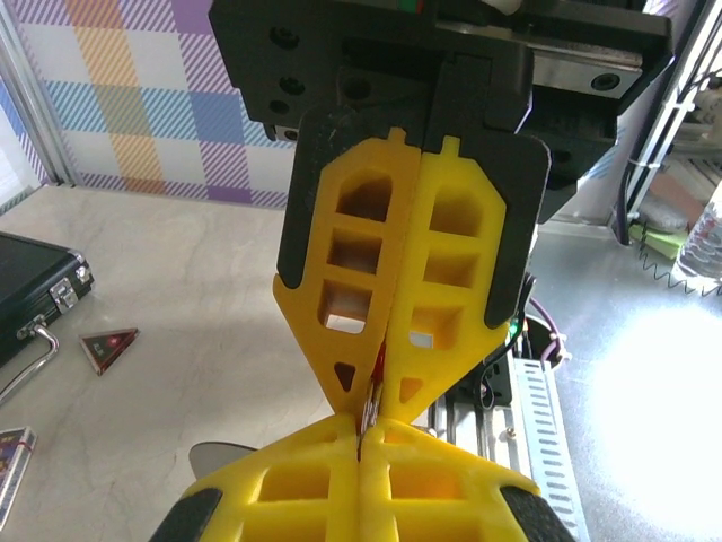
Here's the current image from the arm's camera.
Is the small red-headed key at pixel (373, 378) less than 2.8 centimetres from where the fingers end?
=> Yes
